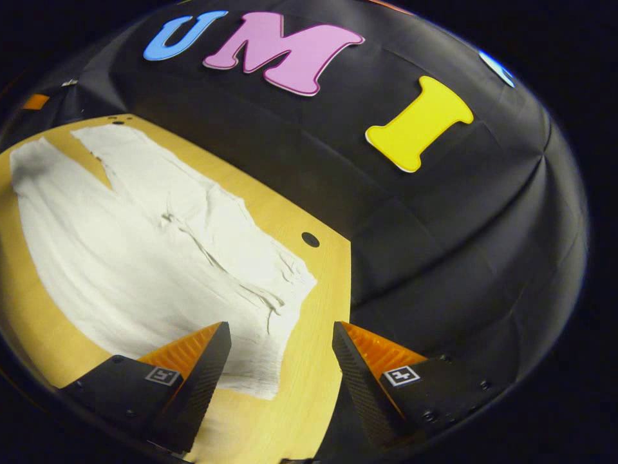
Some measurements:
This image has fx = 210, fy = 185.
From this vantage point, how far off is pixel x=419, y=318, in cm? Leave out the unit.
45.3
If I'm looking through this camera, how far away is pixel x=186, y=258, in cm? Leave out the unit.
24.7
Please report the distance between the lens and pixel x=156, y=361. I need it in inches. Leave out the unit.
2.5
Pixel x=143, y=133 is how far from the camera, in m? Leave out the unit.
0.384
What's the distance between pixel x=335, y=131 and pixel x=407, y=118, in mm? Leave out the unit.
181
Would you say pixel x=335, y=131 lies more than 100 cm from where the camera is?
no
